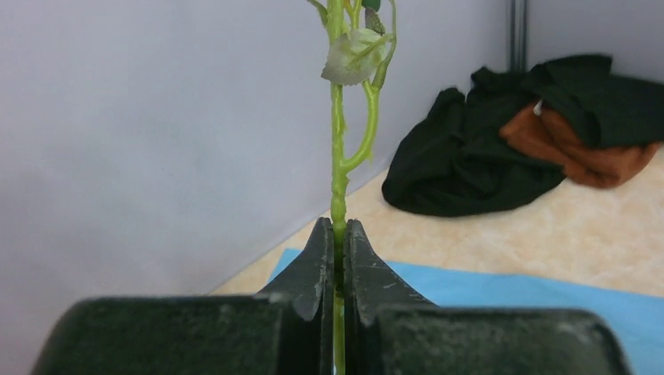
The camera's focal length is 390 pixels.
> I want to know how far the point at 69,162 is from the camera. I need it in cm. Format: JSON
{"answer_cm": 43.3}
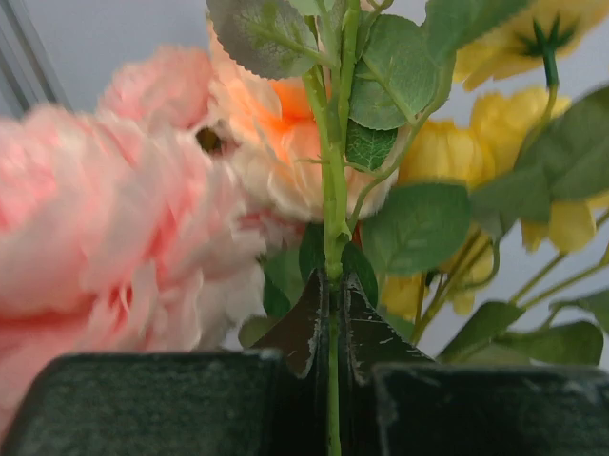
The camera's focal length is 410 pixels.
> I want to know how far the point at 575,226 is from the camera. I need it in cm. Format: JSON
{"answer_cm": 12.7}
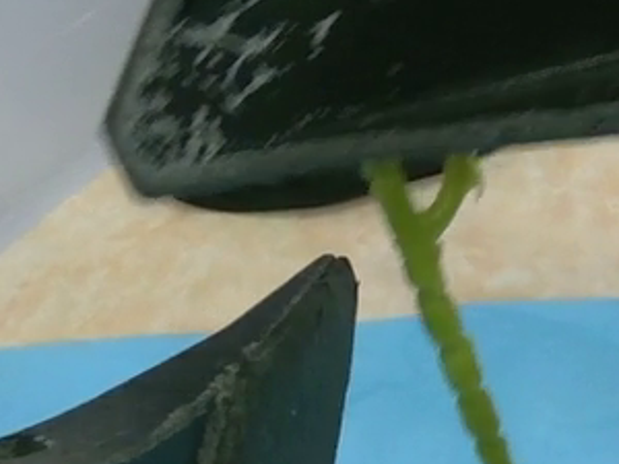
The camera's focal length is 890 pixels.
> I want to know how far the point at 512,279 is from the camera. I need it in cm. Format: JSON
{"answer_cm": 47.1}
